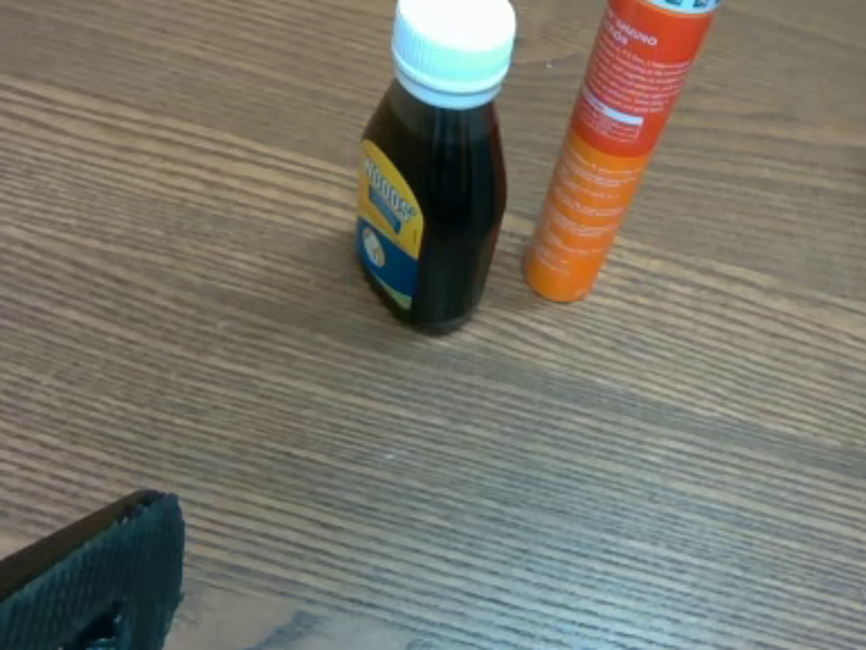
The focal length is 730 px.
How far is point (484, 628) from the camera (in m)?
0.197
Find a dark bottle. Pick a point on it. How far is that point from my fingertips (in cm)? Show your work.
Where the fingertips would meet: pixel (521, 535), depth ≈ 9.5 cm
Dark bottle: pixel (433, 172), depth ≈ 19.9 cm
Ahead = object depth - fingertip depth = 19.9 - 9.5 = 10.4 cm
Right of the fingertips ≈ -2.5 cm
Down from the fingertips ≈ -6.2 cm
Total distance = √(ahead² + right² + down²) = √(10.4² + (-2.5)² + (-6.2)²) = 12.4 cm
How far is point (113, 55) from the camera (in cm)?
30.5
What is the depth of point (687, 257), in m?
0.300
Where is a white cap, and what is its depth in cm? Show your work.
Pixel: (453, 34)
Opposite edges: (394, 40), (511, 40)
Apparent span = 511 - 394 = 117 px
True span ≈ 2.8 cm
Depth = focal length · true span / apparent span = 730 · 2.8 / 117 = 17.5 cm
